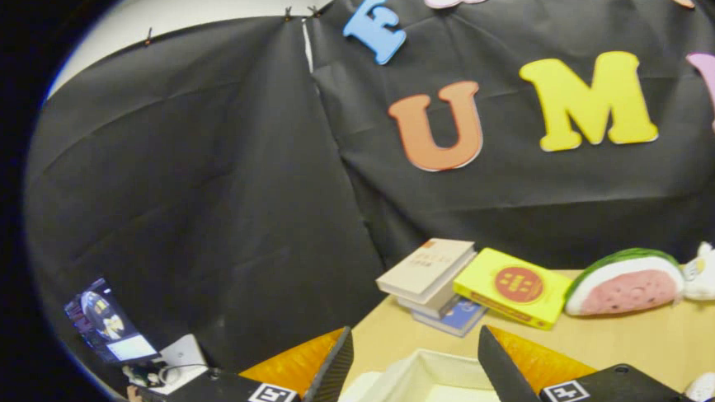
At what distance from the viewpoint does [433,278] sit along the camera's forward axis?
0.62 metres

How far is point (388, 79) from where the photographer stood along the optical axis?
957 millimetres

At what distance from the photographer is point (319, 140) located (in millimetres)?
1123

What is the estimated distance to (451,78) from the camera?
0.78m

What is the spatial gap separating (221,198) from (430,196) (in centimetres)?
77.9

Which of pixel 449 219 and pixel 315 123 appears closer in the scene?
pixel 449 219

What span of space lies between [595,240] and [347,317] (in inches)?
41.23

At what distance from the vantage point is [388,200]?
3.605 ft

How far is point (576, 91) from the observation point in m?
0.49

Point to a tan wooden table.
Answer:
(651, 339)

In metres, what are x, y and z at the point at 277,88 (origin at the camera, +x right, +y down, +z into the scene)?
(-0.367, -0.540, 1.003)

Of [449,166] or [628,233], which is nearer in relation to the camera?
[628,233]

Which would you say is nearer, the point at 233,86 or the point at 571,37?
the point at 571,37

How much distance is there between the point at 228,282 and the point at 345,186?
671 mm

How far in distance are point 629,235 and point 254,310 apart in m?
1.33

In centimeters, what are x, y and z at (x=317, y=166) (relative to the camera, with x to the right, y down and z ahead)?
(-17.4, -16.3, 110.5)

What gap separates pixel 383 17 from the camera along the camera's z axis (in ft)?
2.74

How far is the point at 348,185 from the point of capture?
119.0 centimetres

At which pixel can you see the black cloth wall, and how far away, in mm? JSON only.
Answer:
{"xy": [215, 184], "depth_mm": 870}
